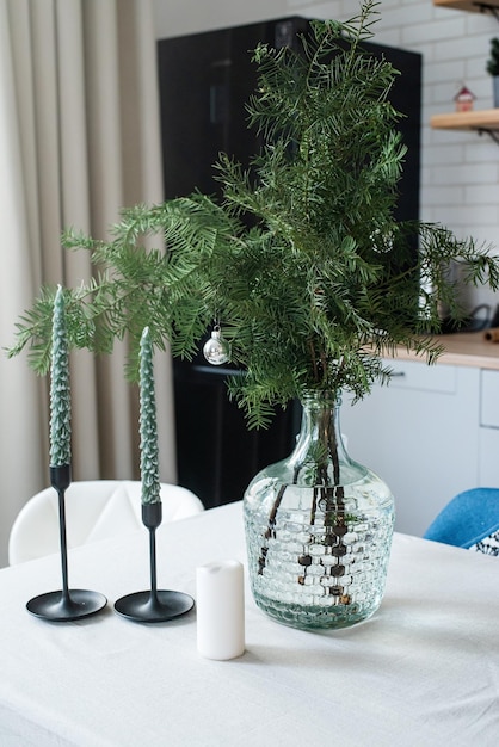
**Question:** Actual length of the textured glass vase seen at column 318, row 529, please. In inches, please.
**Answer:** approximately 11.3 inches

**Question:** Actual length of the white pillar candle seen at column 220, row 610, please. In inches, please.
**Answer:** approximately 4.5 inches

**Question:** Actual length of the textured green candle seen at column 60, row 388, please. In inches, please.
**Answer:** approximately 8.7 inches

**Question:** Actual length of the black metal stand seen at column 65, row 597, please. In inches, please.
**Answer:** approximately 7.7 inches

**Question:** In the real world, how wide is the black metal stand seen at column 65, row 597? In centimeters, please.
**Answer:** approximately 9.1 centimeters

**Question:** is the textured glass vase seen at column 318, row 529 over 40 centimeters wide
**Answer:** no

